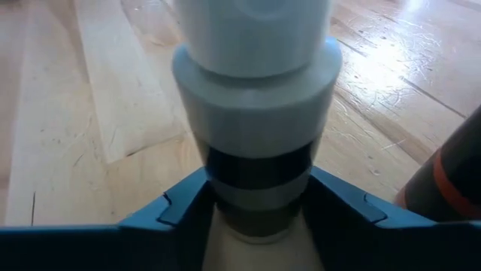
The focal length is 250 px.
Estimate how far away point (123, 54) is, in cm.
19.4
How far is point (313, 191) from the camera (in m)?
0.091
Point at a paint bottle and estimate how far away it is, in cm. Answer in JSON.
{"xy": [440, 194], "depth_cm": 7.2}
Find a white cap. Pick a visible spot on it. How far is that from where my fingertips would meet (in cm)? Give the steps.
Where the fingertips would meet: at (262, 175), depth ≈ 10.9 cm
White cap: at (254, 38), depth ≈ 4.4 cm
Ahead = object depth - fingertip depth = 4.4 - 10.9 = -6.5 cm
Right of the fingertips ≈ -0.8 cm
Down from the fingertips ≈ -3.6 cm
Straight-line distance = sqrt(ahead^2 + right^2 + down^2) = sqrt((-6.5)^2 + (-0.8)^2 + (-3.6)^2) = 7.5 cm
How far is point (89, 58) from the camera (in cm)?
19.4
